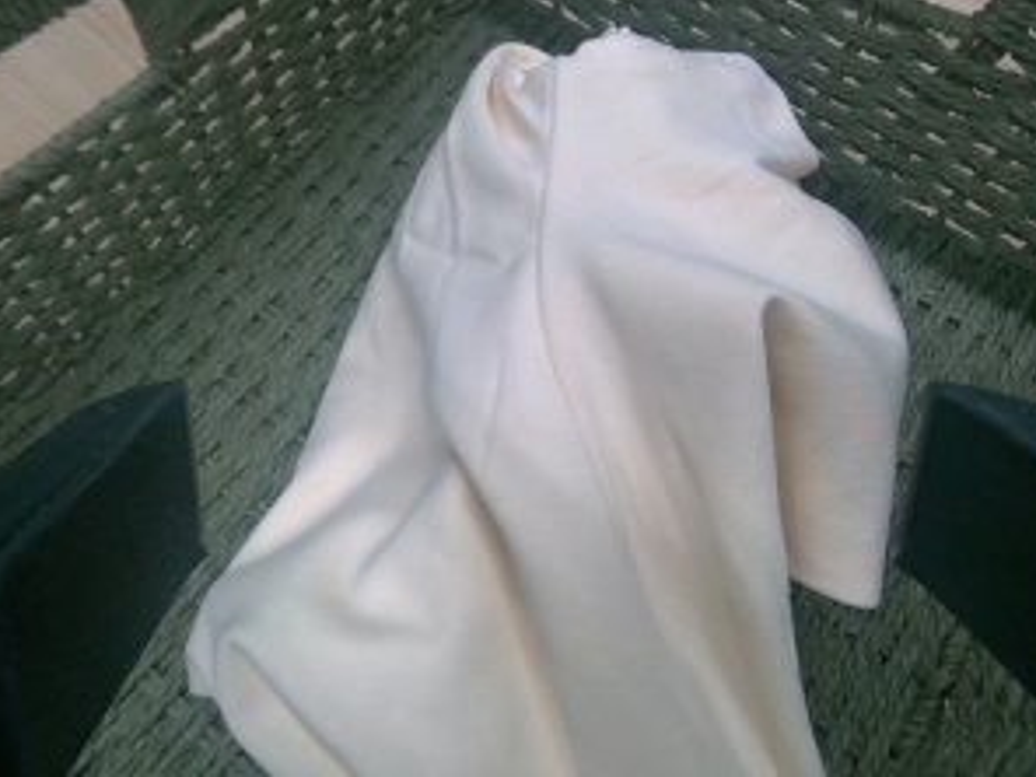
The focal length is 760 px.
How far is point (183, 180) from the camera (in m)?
0.232
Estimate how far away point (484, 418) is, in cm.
14.7
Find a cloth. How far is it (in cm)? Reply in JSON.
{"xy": [582, 446], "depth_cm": 14.0}
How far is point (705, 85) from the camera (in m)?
0.180
